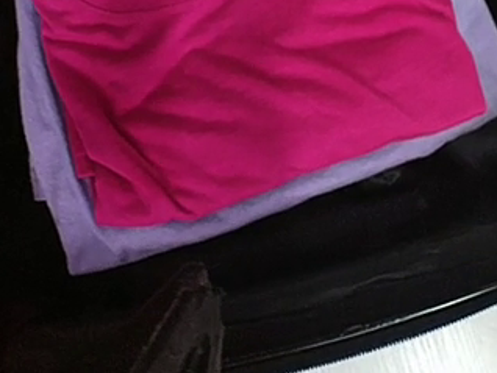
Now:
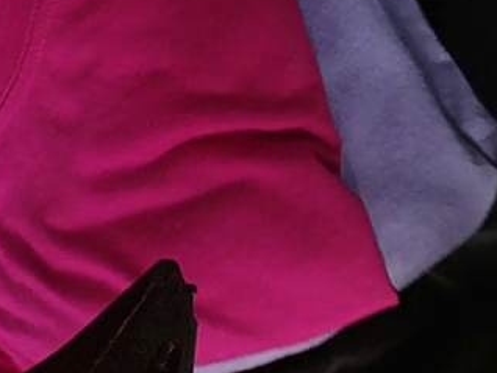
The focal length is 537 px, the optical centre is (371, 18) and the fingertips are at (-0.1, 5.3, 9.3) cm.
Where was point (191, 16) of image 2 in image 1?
out of view
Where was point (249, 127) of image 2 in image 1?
[423, 2]
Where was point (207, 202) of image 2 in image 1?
[396, 35]
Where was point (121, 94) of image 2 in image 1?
out of view
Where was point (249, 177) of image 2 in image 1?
[420, 26]
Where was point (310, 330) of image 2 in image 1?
[441, 122]
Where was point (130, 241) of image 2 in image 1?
[343, 54]
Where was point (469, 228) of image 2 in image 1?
out of view
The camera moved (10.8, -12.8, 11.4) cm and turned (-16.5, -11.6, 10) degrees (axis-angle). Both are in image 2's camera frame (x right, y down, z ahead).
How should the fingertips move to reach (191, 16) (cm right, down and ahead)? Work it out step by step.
In image 1: out of view, so can't triangulate
Depth by eye: about 14.7 cm
Right of the camera: about -5.1 cm
Down from the camera: about -0.1 cm
Offset = (right, down, depth) - fingertips = (-5.1, -0.1, 14.7) - (-0.1, 5.3, 9.3) = (-5.0, -5.4, 5.4) cm
Is that point where the fingertips would close? no
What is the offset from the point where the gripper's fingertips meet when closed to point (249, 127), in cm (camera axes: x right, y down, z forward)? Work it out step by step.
In image 1: (423, 2)
Lens distortion: small
Without the rotation = (423, 2) rotated by (16.5, 11.6, -10) degrees = (525, -183)
Parallax in y = -183 - 127 = -310 px
Pixels from centre = -183 - 18 = -201 px
Depth = (focal length * move down - pixels from centre * move ahead) / parallax = (537 * (-12.8) - (-201) * 11.4) / (-310) = (-6873.6 - (-2291.4)) / (-310) = -4582.2 / (-310) = 14.8 cm
Right of the camera: about -3.5 cm
Down from the camera: about 3.1 cm
Offset = (right, down, depth) - fingertips = (-3.5, 3.1, 14.8) - (-0.1, 5.3, 9.3) = (-3.4, -2.2, 5.5) cm
Is that point where the fingertips would close? no
